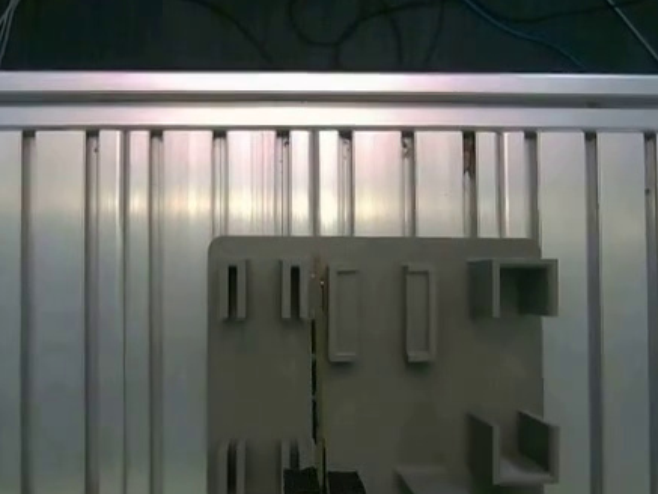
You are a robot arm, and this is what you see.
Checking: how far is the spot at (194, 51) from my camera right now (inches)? roughly 47.0 in
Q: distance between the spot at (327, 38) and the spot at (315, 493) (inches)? roughly 46.6 in
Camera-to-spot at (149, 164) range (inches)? roughly 14.6 in
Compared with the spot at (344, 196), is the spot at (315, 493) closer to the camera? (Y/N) Y
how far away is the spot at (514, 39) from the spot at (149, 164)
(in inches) roughly 43.4 in
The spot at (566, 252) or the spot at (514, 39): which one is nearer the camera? the spot at (566, 252)
